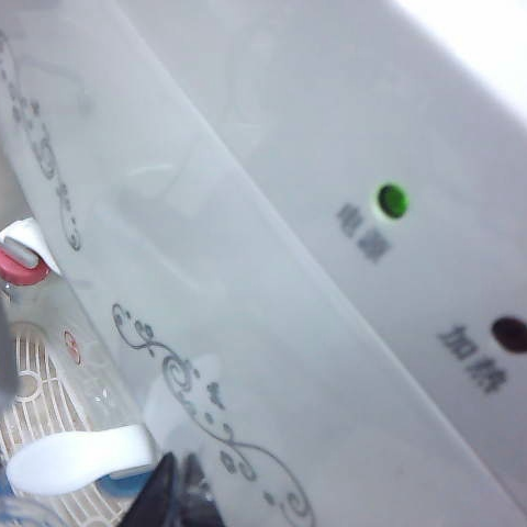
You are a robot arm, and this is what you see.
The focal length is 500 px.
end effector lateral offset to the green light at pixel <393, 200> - right 34 mm
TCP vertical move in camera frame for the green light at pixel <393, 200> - up
